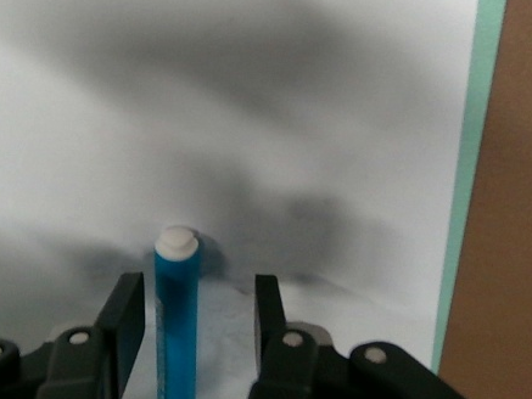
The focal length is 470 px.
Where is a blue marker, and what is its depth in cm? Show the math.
Pixel: (177, 248)
Opposite edges: (157, 324), (196, 324)
Apparent span = 196 - 157 = 39 px
Physical span ≈ 1.4 cm
Distance = focal length · physical span / apparent span = 470 · 1.4 / 39 = 16.9 cm
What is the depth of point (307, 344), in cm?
11.4
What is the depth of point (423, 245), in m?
0.169
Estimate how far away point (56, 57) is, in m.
0.154
